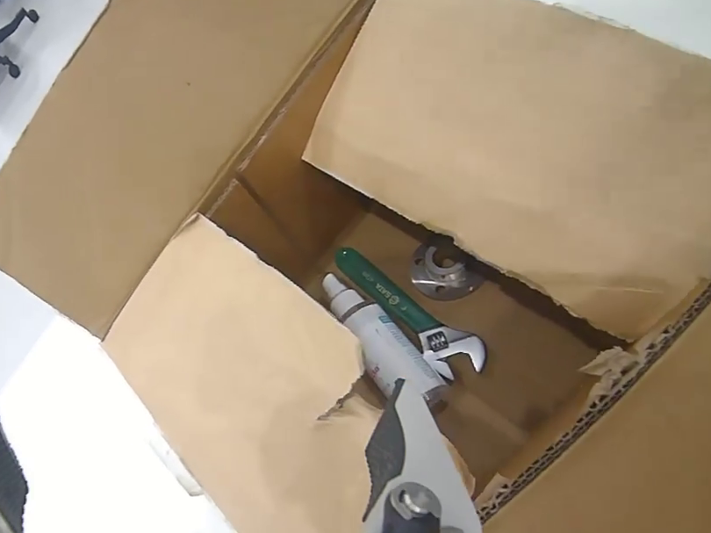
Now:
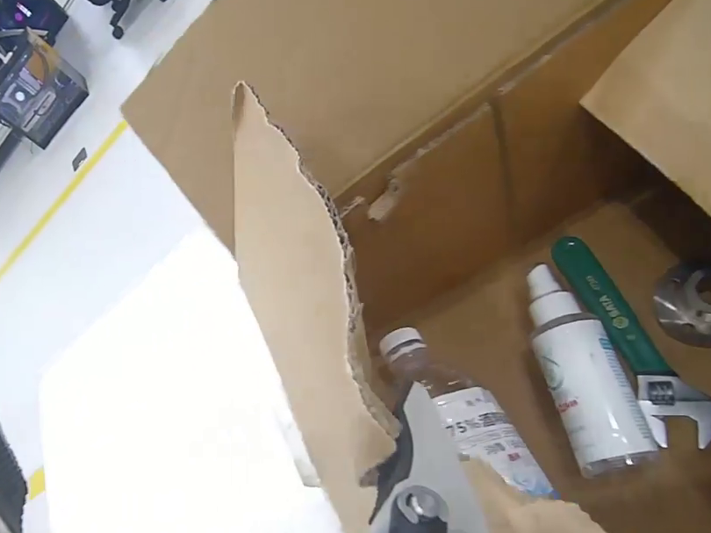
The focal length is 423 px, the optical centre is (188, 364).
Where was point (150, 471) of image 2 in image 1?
[73, 521]
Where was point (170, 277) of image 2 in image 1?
[56, 339]
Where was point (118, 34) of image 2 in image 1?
out of view
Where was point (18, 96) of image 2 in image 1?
out of view
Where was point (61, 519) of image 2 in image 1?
out of view
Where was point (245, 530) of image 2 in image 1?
out of view
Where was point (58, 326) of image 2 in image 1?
out of view
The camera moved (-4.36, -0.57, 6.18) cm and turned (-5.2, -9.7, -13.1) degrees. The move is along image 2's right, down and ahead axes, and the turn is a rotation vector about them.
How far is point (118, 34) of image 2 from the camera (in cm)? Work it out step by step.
Match in image 1: out of view, so can't triangulate
Depth ≈ 245.4 cm
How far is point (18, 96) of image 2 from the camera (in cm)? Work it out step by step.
Match in image 1: out of view, so can't triangulate
Depth ≈ 247.4 cm
